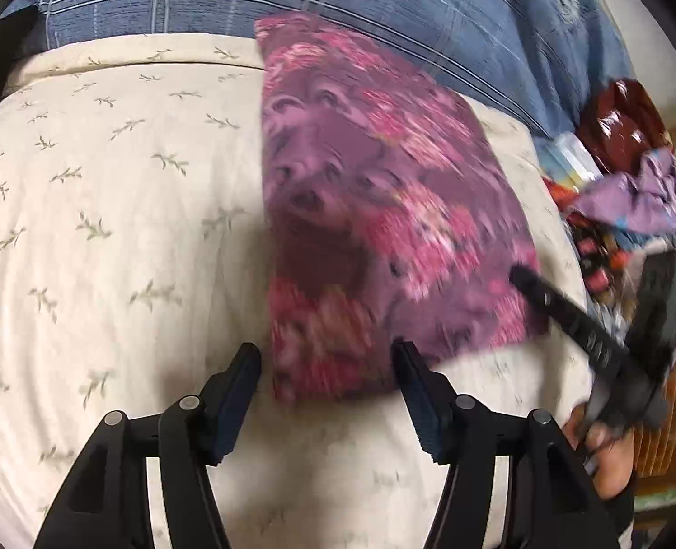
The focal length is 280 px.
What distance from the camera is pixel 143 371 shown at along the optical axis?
0.331 ft

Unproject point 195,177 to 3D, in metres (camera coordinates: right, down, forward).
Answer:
(-0.083, -0.058, 0.142)

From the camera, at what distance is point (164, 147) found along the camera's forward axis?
0.459 ft

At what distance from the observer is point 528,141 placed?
343 millimetres

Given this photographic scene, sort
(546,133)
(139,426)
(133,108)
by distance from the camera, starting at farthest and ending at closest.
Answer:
(546,133) > (133,108) > (139,426)

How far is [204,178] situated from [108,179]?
0.065m

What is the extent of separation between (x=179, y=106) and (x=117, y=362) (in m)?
0.176

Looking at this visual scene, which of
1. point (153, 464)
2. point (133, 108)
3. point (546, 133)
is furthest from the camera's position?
point (546, 133)

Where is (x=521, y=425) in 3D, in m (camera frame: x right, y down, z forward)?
(0.059, 0.048, 0.065)

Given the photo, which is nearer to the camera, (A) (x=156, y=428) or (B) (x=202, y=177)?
(A) (x=156, y=428)

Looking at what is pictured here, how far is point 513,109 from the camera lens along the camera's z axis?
0.986 ft

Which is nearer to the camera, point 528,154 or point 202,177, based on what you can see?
point 202,177

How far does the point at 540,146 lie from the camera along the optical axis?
359 millimetres

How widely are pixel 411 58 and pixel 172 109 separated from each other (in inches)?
9.85

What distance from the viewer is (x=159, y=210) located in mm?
128

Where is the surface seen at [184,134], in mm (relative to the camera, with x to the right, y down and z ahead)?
(-101, -94, 148)

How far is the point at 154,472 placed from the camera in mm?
81

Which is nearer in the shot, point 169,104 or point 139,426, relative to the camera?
point 139,426

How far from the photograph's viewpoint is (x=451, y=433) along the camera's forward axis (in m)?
0.068

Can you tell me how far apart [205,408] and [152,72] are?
25.9 centimetres

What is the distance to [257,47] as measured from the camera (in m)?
0.191

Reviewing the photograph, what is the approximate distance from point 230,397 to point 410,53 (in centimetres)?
34.0

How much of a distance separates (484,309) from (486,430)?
11.8 cm
